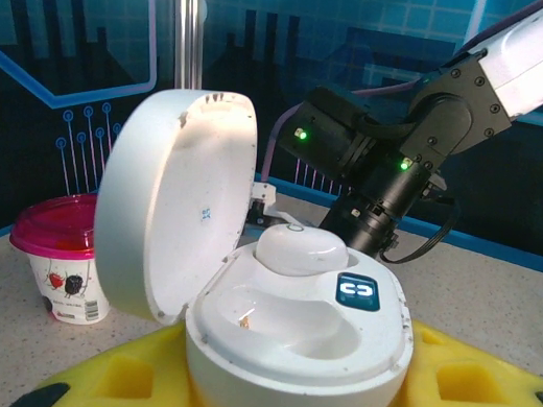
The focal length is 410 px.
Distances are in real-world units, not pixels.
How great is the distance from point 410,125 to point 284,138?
0.104 meters

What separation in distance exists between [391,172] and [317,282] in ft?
0.867

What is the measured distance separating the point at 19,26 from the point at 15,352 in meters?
0.403

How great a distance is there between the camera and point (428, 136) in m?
0.287

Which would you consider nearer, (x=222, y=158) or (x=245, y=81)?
(x=222, y=158)

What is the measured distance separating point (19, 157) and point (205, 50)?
0.391 meters

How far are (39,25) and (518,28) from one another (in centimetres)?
57.2

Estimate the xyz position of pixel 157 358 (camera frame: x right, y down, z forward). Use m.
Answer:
(-0.019, 0.026, 0.069)

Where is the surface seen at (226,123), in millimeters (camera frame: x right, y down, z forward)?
(-10, -17, 88)

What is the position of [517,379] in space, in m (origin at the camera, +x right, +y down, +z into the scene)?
(0.038, 0.027, 0.061)

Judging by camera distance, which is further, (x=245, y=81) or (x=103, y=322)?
(x=245, y=81)

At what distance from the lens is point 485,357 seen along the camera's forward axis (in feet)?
0.219

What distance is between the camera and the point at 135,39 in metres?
0.702

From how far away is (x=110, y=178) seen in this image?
0.179 ft

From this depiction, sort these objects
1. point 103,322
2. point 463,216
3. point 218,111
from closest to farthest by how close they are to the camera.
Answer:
point 218,111 < point 103,322 < point 463,216

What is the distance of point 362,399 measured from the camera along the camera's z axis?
0.056 m

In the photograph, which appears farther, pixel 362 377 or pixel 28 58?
pixel 28 58

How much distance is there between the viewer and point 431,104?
0.282 meters

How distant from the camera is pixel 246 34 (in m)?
0.749

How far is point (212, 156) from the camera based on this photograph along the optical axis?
0.294 feet

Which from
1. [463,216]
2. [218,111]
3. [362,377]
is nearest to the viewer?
[362,377]

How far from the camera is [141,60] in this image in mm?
726

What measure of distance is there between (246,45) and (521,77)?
57.9 centimetres
